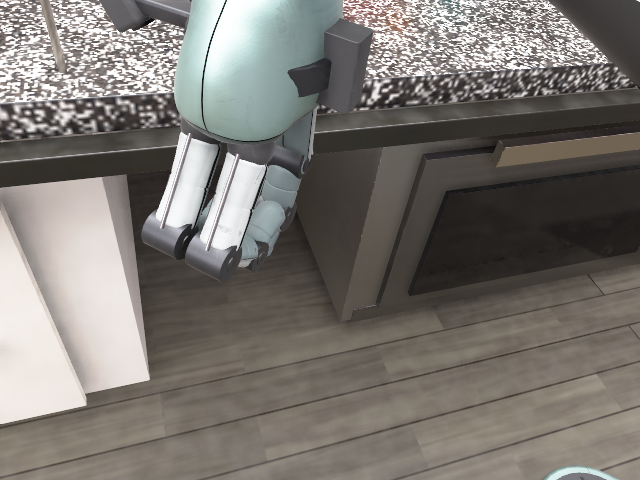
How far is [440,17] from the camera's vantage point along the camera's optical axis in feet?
2.327

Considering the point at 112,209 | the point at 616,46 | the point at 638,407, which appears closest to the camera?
the point at 616,46

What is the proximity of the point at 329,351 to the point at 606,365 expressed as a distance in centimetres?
75.5

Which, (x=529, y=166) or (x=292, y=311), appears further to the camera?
(x=292, y=311)

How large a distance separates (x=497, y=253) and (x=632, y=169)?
360mm

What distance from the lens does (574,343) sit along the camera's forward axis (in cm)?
149.2

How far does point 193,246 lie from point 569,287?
163.3 centimetres

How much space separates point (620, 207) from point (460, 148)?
1.875 ft

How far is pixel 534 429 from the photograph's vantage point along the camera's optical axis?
1.302m

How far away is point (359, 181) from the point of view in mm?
1150

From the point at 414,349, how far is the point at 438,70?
3.109 ft

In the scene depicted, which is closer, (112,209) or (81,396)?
(112,209)

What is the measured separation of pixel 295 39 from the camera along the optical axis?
0.191 metres

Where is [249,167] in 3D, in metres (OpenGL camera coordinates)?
(-0.028, 0.029, -0.214)

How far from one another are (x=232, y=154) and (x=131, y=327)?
93.5 centimetres

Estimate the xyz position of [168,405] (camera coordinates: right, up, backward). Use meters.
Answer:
(-0.349, -0.381, -1.239)

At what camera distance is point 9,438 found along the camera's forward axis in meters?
1.150

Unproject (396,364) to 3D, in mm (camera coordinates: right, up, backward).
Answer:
(197, -320, -1382)

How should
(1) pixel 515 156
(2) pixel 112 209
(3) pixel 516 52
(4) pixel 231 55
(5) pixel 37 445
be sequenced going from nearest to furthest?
1. (4) pixel 231 55
2. (3) pixel 516 52
3. (2) pixel 112 209
4. (1) pixel 515 156
5. (5) pixel 37 445

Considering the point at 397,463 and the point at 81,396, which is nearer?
the point at 81,396

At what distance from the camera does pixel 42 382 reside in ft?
3.373

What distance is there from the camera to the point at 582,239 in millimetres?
1428

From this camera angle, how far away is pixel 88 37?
573 millimetres
